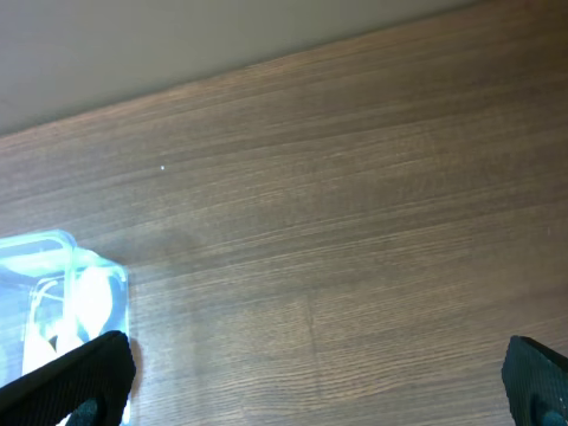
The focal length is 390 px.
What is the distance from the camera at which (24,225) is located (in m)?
0.465

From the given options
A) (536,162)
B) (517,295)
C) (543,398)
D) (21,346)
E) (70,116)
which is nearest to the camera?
(543,398)

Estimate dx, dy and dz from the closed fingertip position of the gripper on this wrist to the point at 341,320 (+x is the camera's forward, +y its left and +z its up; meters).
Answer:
(0.270, -0.047, -0.068)

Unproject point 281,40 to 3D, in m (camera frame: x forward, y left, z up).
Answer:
(0.455, 0.003, 0.204)

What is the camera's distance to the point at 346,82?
442 millimetres

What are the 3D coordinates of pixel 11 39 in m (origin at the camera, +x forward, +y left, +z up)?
(0.392, 0.262, 0.168)

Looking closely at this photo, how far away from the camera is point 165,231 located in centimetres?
42.9

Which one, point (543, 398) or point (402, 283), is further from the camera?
point (402, 283)

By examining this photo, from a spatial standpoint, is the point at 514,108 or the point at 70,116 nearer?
the point at 514,108

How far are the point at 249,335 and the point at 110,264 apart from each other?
0.161 meters

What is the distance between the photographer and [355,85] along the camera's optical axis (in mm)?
438

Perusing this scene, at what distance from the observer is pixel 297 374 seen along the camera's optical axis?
35.8 centimetres

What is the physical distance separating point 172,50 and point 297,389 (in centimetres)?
38.1

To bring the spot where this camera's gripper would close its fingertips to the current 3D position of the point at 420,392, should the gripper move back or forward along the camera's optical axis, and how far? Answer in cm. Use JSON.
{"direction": "forward", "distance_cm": 23.7}

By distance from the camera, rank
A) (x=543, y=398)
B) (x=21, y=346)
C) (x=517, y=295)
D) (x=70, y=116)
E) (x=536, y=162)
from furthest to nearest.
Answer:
(x=70, y=116), (x=21, y=346), (x=536, y=162), (x=517, y=295), (x=543, y=398)

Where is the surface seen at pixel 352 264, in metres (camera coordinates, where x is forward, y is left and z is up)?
(0.378, -0.068, -0.051)

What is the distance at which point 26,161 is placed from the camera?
0.492 m

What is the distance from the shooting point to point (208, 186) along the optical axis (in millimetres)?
435

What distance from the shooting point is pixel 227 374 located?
0.370m

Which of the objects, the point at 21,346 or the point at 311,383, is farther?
the point at 21,346

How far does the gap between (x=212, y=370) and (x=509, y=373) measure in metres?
0.331

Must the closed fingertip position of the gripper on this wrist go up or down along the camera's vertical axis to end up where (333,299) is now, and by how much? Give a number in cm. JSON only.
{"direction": "down", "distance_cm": 5.0}

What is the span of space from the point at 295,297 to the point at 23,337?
287 millimetres

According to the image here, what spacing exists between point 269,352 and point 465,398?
7.15 inches

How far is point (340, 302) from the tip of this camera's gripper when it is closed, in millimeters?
284

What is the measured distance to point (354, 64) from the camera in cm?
44.8

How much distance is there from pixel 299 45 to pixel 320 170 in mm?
167
